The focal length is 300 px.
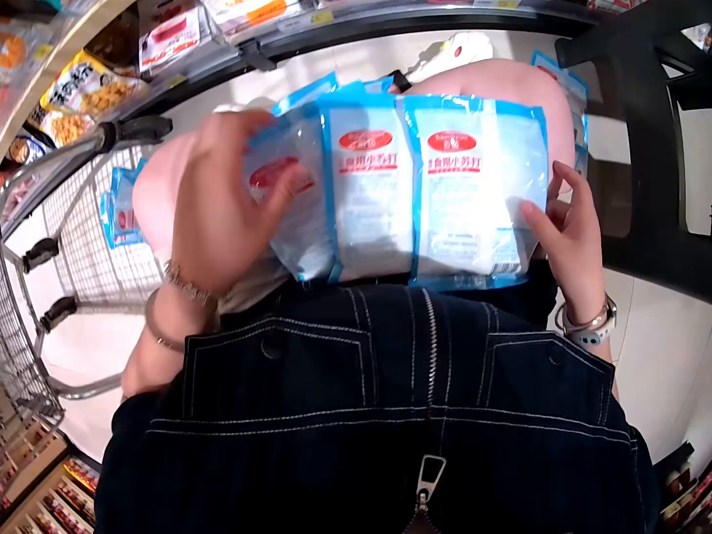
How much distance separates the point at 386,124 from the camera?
9.37 inches

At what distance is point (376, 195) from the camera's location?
261 mm

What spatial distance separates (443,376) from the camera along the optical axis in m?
0.154

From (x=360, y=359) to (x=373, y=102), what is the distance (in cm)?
20.1

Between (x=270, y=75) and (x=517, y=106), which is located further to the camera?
(x=270, y=75)

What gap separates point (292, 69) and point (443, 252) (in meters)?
0.432

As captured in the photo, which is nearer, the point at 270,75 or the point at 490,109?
the point at 490,109

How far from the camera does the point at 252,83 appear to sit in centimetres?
45.9

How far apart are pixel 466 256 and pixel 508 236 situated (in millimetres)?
47

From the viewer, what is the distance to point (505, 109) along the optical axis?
0.216 metres

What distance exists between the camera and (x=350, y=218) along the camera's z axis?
0.266 metres

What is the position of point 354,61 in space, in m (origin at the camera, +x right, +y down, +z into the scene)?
(0.002, -0.357, 0.438)

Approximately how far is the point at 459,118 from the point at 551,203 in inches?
4.95

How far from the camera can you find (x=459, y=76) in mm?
261

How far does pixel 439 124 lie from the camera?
0.740 feet

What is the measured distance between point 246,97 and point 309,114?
351 millimetres

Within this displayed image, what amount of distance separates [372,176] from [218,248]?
0.148 metres

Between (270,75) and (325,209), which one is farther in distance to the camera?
(270,75)

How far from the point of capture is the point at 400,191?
10.36 inches

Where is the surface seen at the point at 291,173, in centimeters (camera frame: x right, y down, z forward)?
(-4.3, -6.4, 19.6)

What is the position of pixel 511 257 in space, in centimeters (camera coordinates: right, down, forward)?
(15.2, -0.9, 26.6)
